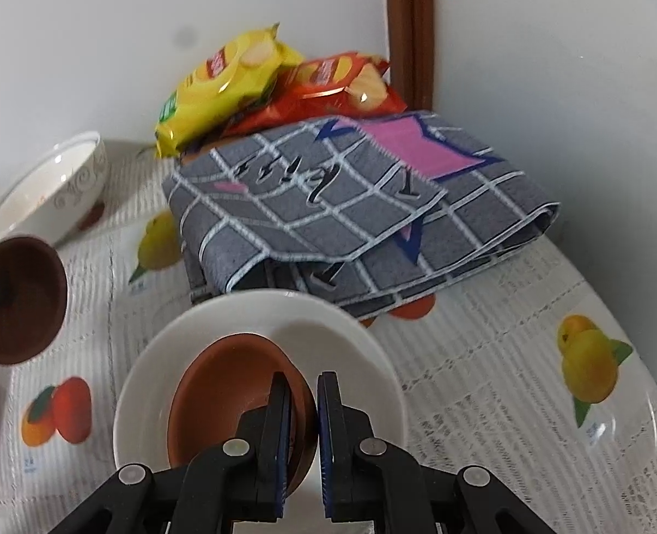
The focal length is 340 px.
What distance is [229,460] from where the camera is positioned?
6.5cm

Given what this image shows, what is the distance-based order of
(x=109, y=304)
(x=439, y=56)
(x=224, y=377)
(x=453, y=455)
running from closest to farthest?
(x=224, y=377) → (x=453, y=455) → (x=109, y=304) → (x=439, y=56)

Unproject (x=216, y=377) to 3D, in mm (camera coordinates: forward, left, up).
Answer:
(115, 42, -41)

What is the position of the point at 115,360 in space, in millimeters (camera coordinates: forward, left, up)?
(193, 147, -63)

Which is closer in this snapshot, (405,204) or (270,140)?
(405,204)

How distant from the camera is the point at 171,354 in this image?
139mm

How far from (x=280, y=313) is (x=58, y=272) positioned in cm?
11.7

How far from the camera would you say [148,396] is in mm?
127

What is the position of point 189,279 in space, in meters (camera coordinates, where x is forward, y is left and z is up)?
(0.207, 0.091, -0.007)

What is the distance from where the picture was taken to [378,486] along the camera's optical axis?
0.207 feet

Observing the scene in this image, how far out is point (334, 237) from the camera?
20.8 centimetres

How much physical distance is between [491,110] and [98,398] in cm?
52.4

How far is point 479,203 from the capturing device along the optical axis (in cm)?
21.8

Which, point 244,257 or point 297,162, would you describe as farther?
point 297,162

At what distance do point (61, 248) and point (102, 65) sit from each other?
24.4cm

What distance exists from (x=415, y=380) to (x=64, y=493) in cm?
24.0

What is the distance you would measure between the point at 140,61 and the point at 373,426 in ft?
1.537

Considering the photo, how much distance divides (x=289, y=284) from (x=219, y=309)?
0.055 m

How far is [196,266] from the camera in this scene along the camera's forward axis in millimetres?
209

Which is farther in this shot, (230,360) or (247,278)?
(247,278)

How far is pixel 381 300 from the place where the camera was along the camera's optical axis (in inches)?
8.02

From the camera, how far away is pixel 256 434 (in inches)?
3.15

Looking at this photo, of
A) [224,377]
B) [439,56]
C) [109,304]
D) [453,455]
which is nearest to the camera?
[224,377]
